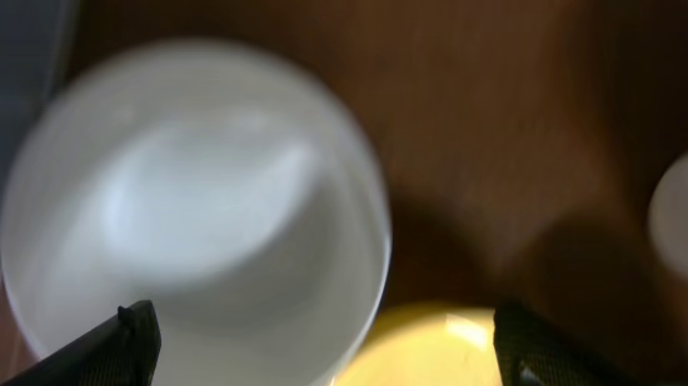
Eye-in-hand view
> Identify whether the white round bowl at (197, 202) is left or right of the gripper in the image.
It's left for the white round bowl at (197, 202).
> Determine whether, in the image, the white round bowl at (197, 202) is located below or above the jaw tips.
The white round bowl at (197, 202) appears above the jaw tips in the image.
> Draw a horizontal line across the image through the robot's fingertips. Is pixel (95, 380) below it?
Yes.
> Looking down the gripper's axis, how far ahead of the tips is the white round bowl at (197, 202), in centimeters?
7.9 cm or so.
